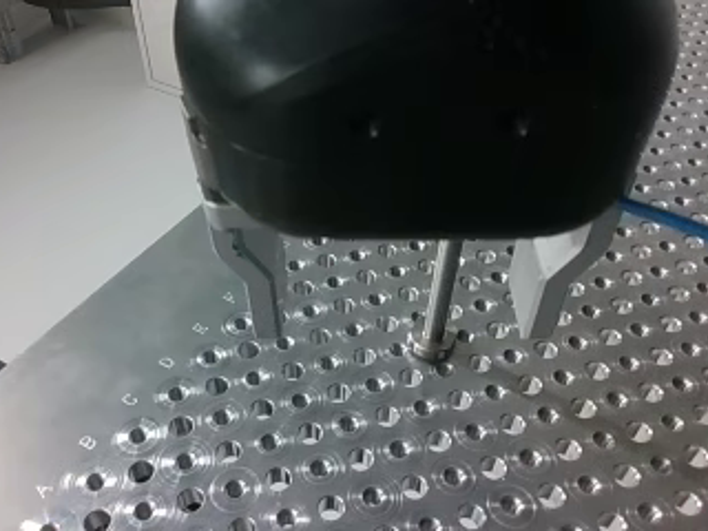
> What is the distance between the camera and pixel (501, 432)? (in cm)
24.0cm
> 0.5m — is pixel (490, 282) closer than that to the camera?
yes
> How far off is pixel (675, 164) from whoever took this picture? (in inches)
14.6in
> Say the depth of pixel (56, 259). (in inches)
51.2in
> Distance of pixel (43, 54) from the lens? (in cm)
187.8cm
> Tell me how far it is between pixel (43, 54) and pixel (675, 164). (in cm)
190.4cm
